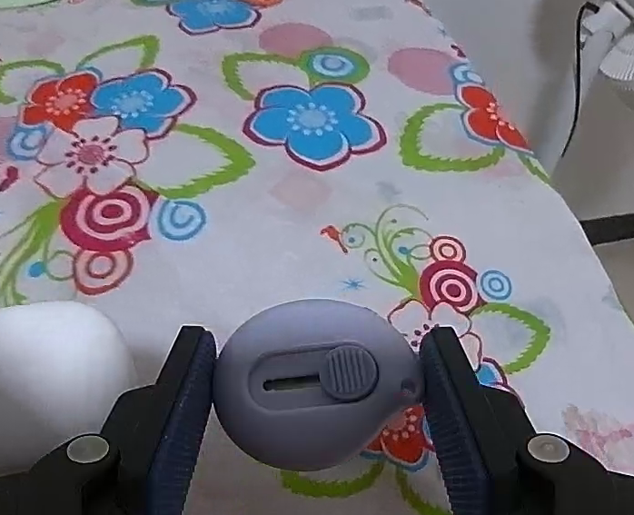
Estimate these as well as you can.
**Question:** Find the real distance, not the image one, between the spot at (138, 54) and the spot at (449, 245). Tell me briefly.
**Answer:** It's about 10.3 inches.

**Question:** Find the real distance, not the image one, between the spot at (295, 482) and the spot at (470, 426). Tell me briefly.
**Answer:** It's about 4.6 inches.

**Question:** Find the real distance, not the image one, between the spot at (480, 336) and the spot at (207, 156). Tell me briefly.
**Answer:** It's about 6.7 inches.

